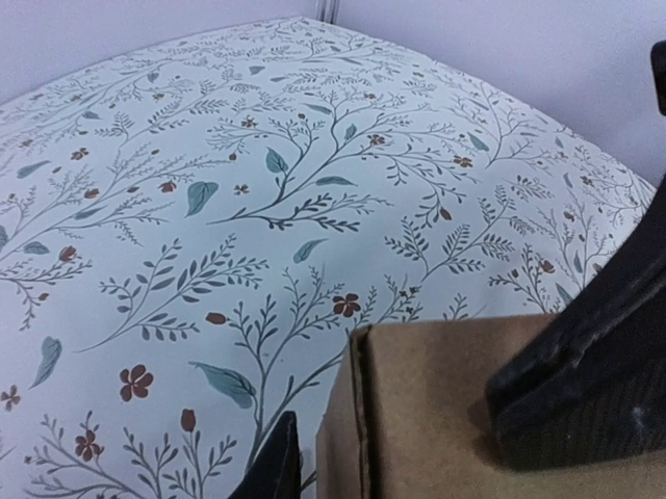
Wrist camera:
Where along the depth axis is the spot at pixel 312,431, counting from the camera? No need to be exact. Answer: approximately 13 cm
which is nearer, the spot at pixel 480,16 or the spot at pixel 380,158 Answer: the spot at pixel 380,158
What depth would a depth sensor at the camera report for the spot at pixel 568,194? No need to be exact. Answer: approximately 28 cm
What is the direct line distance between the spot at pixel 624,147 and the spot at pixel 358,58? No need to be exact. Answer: approximately 42 cm
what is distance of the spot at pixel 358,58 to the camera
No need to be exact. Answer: approximately 43 cm
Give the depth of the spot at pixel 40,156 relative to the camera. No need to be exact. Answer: approximately 22 cm
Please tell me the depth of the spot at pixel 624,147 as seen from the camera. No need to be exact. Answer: approximately 39 cm
